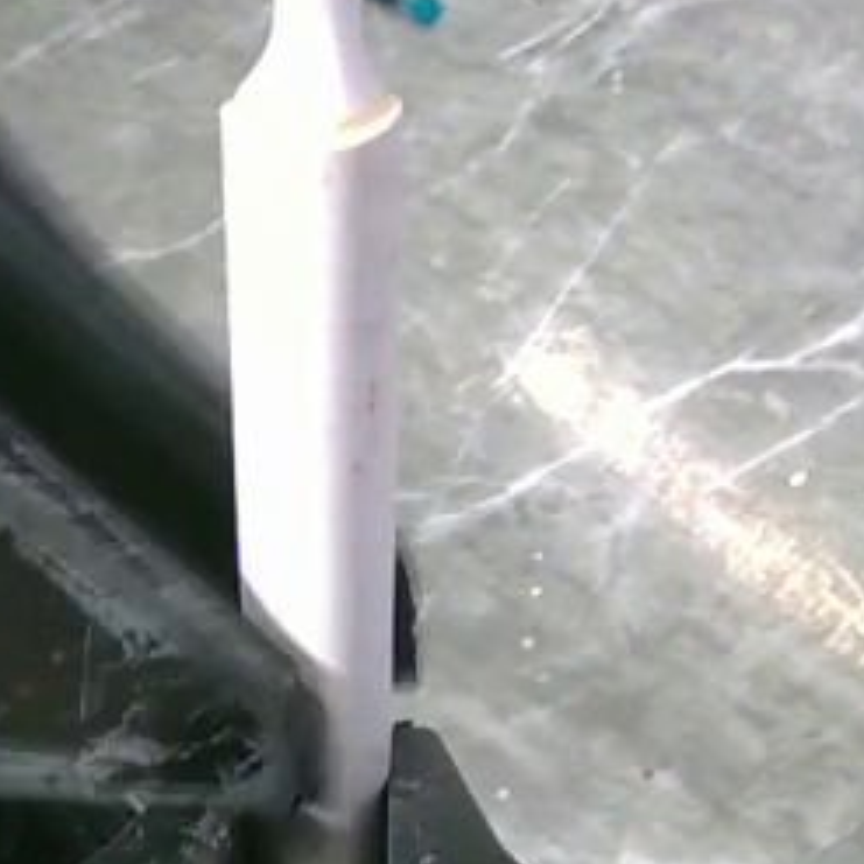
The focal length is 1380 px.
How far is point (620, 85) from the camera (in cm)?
43.2
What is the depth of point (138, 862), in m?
0.102
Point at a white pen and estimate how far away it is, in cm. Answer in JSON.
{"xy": [313, 124], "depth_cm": 8.8}
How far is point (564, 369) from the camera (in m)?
0.418
